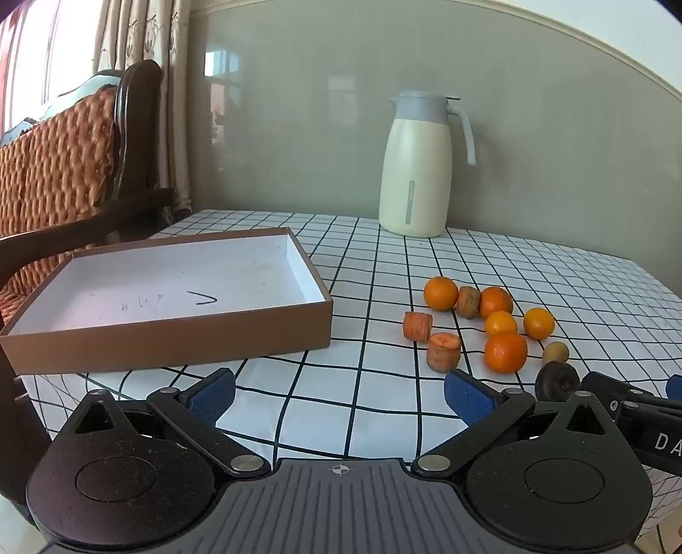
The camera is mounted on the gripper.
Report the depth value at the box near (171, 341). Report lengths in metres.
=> Approximately 0.226 meters
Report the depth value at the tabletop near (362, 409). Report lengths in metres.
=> Approximately 0.214 meters
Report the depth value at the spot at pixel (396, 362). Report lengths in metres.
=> Approximately 0.263 meters
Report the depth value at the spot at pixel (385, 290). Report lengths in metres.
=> Approximately 0.380 meters
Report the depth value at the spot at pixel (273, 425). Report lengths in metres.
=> Approximately 0.197 meters
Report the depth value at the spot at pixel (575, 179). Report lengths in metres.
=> Approximately 0.568 meters
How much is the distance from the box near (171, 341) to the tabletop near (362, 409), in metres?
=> Approximately 0.157 meters
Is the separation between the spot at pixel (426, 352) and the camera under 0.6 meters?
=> Yes
